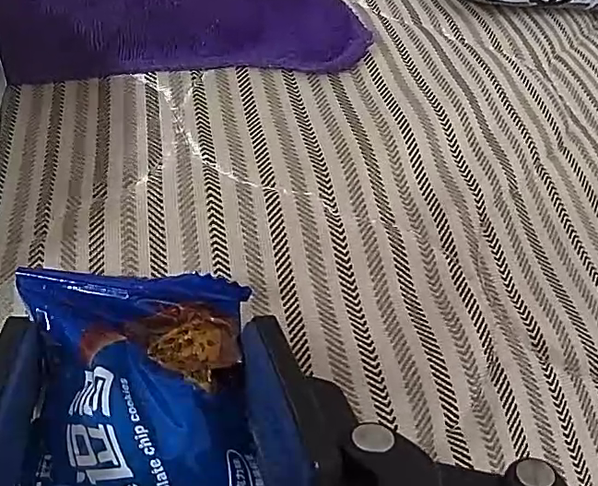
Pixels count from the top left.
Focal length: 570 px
> depth from camera for the spot at pixel [509, 163]
I need it in cm. Just the number.
17.7
> Estimate the true distance between the spot at pixel [474, 17] and the spot at pixel [357, 148]. I need it in cm. Just the number.
10.7
> Camera distance of the spot at pixel [404, 103], in cm? Just the number.
18.7
> The spot at pixel [474, 17] — depth, in cm? Just the number.
22.7
> what is distance between the spot at pixel [233, 163] and the spot at pixel [404, 103]
I need it in cm. Just the number.
6.5
